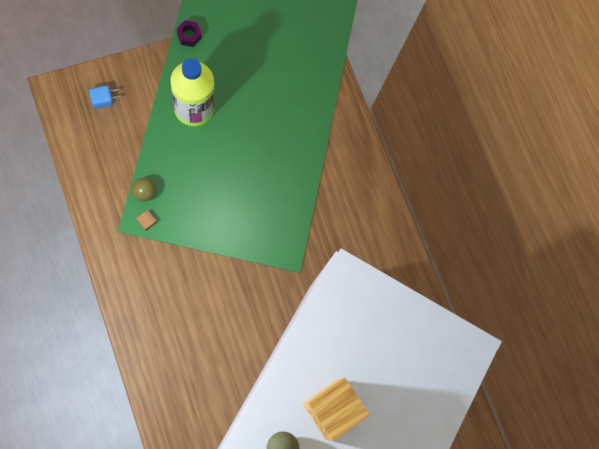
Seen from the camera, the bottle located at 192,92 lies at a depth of 1.2 meters.
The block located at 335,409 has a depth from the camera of 0.9 meters.
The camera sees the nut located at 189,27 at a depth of 1.4 meters.
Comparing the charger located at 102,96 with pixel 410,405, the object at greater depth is the charger located at 102,96.
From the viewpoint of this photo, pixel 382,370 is 1.0 meters away.
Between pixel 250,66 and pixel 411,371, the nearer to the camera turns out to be pixel 411,371.
